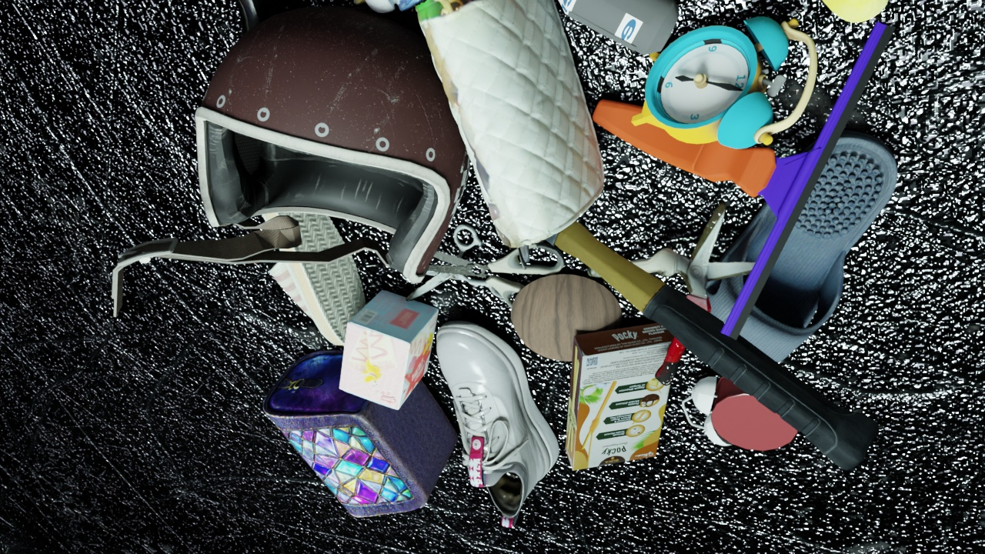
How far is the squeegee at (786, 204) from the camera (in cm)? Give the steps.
Opposite edges: (880, 24), (722, 334)
Physical size parallel to the image plane ≈ 28.2 cm
Apparent size = sqrt((880 - 722)^2 + (334 - 24)^2) = 348 px
Focal length ≈ 710 px
Distance = focal length * physical size / apparent size = 710 * 28.2 / 348 = 57.5 cm
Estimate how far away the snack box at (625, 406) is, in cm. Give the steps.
Opposite edges: (623, 327), (614, 463)
Physical size parallel to the image plane ≈ 14.9 cm
Apparent size = sqrt((623 - 614)^2 + (463 - 327)^2) = 136 px
Distance = focal length * physical size / apparent size = 710 * 14.9 / 136 = 77.8 cm
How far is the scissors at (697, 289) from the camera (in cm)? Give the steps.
Opposite edges: (725, 202), (663, 383)
Physical size parallel to the image plane ≈ 17.7 cm
Apparent size = sqrt((725 - 663)^2 + (383 - 202)^2) = 191 px
Distance = focal length * physical size / apparent size = 710 * 17.7 / 191 = 65.8 cm
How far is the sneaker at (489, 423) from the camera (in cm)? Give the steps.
Opposite edges: (450, 322), (513, 526)
Physical size parallel to the image plane ≈ 25.4 cm
Apparent size = sqrt((513 - 450)^2 + (526 - 322)^2) = 214 px
Distance = focal length * physical size / apparent size = 710 * 25.4 / 214 = 84.3 cm
